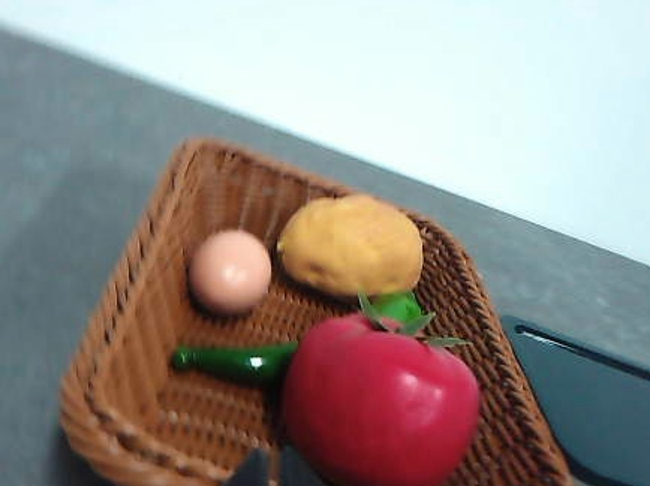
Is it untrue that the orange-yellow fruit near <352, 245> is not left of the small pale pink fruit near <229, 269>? no
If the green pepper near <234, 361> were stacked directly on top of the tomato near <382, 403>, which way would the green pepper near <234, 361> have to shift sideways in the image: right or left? right
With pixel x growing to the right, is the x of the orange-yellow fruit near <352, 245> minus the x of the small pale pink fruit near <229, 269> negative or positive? positive
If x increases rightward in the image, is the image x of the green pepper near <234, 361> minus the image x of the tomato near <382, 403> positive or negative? negative
